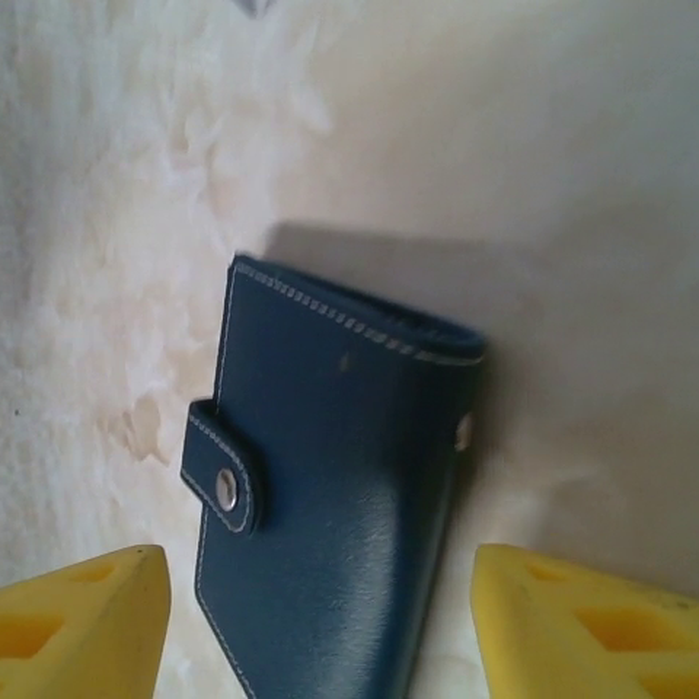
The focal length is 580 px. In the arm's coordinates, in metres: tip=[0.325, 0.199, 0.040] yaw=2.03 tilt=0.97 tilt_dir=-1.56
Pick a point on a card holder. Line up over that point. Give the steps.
Card holder: at (328, 440)
Where the gripper would land: (383, 550)
Offset right in the picture ~ -0.013 m
Offset up in the picture ~ 0.018 m
Picture right, in the arm's axes = (cos(yaw), sin(yaw)) = (cos(2.03), sin(2.03)) = (-0.443, 0.896)
Picture up, in the arm's axes = (-sin(yaw), cos(yaw)) = (-0.896, -0.443)
Move = offset right * picture right + offset up * picture up = -0.013 * (-0.443, 0.896) + 0.018 * (-0.896, -0.443) = (-0.010, -0.020) m
Goal = tip + move = (0.325, 0.199) + (-0.010, -0.020) = (0.315, 0.179) m
Distance to move = sqrt((-0.010)**2 + (-0.020)**2) = 0.022 m
Lined up before moving (within 0.02 m)? 0.022 >= 0.02, so no
